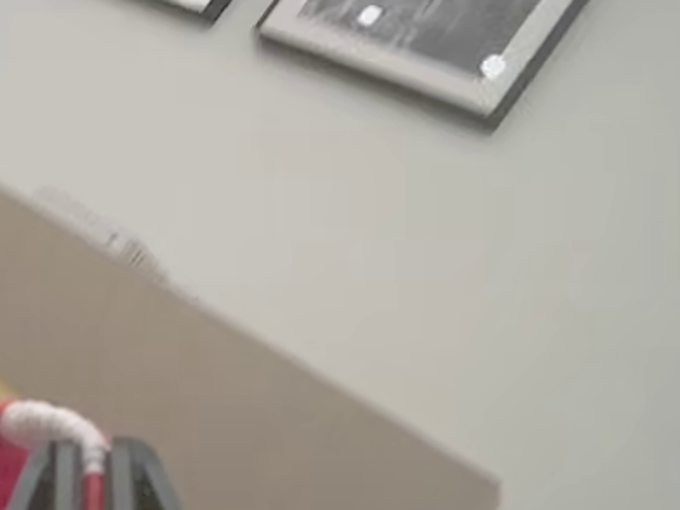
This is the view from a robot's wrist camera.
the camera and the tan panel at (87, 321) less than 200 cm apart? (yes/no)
yes
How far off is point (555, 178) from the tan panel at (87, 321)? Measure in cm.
64.9
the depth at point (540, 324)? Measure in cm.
116.0
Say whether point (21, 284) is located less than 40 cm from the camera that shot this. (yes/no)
no
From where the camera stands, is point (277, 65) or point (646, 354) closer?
point (646, 354)
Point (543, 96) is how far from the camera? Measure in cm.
132.0
